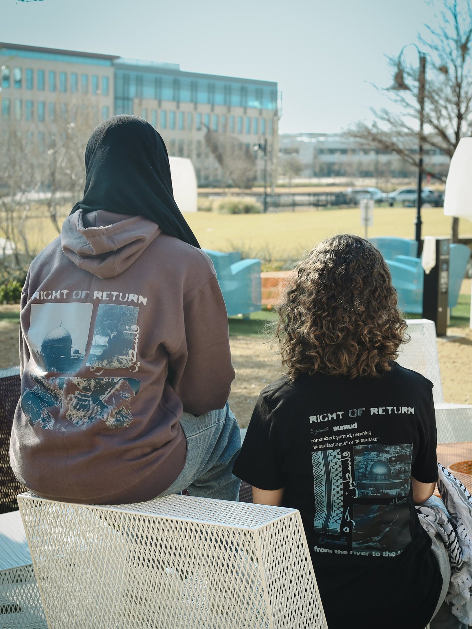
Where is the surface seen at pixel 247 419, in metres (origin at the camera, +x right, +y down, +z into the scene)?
(0.10, 0.86, 5.76)

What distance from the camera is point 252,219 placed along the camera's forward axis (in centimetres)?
3181

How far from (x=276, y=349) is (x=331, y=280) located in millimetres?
588

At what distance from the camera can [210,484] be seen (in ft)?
6.94

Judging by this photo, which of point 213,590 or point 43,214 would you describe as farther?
point 43,214

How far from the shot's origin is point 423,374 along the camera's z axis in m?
3.96

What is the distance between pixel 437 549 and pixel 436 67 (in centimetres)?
1561

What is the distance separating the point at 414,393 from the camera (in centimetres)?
175

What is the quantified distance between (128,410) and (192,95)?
61752mm

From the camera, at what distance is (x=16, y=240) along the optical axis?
1503 cm

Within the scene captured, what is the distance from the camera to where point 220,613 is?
1.54 meters

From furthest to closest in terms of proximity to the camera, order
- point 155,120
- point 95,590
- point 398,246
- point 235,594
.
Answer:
point 155,120 > point 398,246 > point 95,590 > point 235,594

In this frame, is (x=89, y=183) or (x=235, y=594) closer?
(x=235, y=594)

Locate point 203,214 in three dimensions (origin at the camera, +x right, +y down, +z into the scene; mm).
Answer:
(-1518, -4672, 32735)

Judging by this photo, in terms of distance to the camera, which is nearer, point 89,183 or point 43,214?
point 89,183

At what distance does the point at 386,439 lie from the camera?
67.3 inches

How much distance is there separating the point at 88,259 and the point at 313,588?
0.98 metres

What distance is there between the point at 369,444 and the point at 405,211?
1669 inches

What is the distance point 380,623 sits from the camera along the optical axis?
5.66 feet

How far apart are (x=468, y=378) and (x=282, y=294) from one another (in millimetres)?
5605

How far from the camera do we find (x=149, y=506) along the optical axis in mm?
1640

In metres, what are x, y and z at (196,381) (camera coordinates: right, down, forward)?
(-0.11, 0.19, 1.95)

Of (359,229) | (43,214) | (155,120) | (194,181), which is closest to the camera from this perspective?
(194,181)
